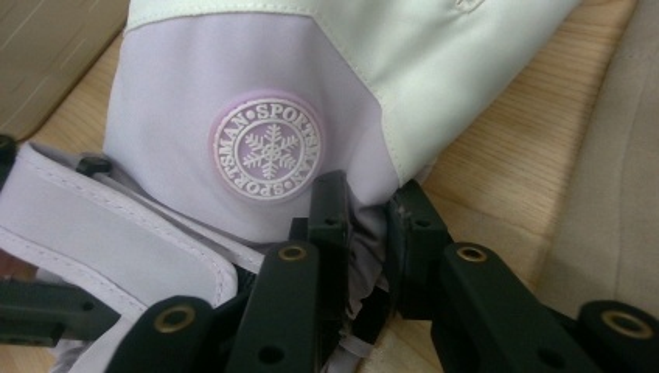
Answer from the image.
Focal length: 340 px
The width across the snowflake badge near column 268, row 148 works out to 3 centimeters.
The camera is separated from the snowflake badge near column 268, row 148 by 9 centimeters.
